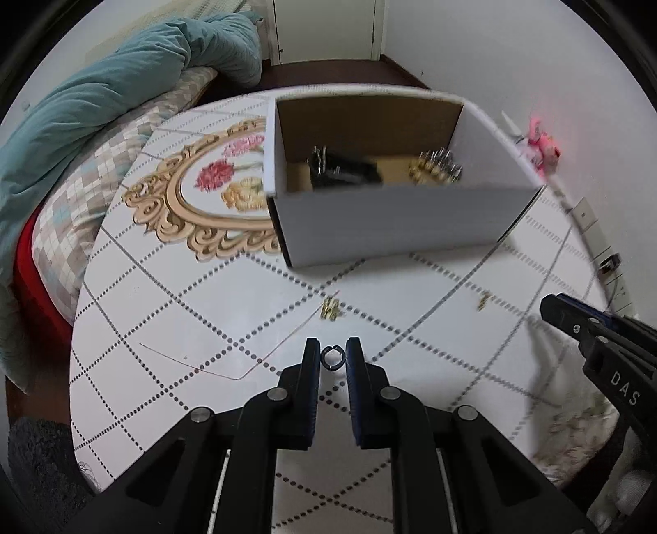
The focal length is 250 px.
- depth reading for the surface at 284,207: 11.6 cm
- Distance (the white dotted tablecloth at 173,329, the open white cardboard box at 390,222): 16.2 cm
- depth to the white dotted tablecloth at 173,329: 15.1 cm
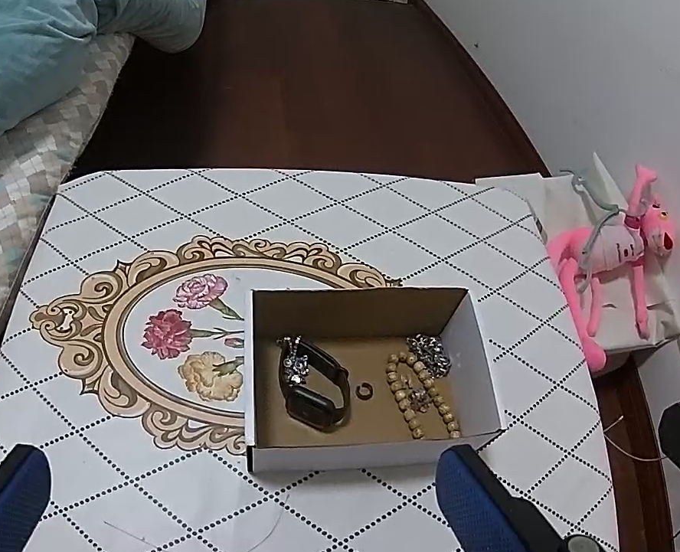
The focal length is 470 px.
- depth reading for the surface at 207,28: 169.4 cm
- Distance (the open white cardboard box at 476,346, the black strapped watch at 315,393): 12.9 cm
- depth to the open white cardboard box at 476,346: 35.2 cm
